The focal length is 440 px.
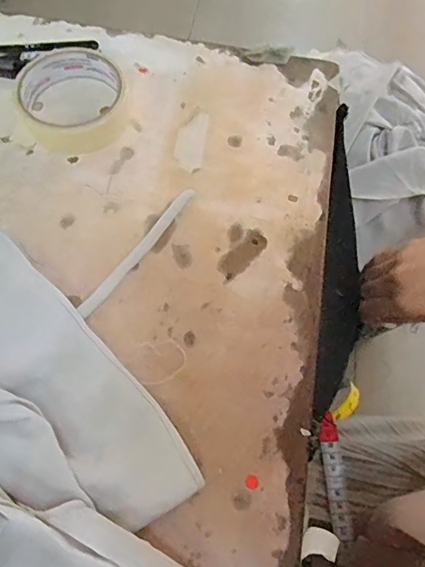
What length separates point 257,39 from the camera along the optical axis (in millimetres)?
1838

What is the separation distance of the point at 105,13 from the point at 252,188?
1.686 m

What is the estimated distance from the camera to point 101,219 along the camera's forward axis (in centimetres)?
32.9

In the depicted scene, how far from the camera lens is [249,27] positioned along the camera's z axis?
1812 mm

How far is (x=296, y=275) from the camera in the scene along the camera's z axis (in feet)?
1.040

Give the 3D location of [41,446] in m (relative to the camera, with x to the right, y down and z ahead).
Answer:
(-0.098, 0.093, 0.250)

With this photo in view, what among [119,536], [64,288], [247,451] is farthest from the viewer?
[64,288]

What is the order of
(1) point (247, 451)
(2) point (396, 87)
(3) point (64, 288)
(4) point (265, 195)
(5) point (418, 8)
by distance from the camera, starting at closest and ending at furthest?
(1) point (247, 451) → (3) point (64, 288) → (4) point (265, 195) → (2) point (396, 87) → (5) point (418, 8)

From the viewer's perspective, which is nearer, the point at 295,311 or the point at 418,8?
the point at 295,311

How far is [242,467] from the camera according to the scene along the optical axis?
0.266 meters

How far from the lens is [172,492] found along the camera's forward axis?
248 millimetres

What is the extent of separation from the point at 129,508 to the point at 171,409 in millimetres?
60

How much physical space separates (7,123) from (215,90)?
0.174 meters

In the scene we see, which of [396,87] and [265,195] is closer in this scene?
[265,195]

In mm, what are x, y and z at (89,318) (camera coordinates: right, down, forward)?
(-83, 23, 294)

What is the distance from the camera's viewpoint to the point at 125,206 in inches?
13.17

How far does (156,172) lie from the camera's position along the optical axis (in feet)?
1.138

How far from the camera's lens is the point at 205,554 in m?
0.247

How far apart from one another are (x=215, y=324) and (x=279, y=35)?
191.6 centimetres

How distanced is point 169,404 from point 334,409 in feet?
0.739

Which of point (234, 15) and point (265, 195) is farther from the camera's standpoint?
point (234, 15)

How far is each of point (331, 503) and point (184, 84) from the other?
38.8 centimetres

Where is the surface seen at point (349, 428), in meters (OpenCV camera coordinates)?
(0.132, 0.140, 0.422)
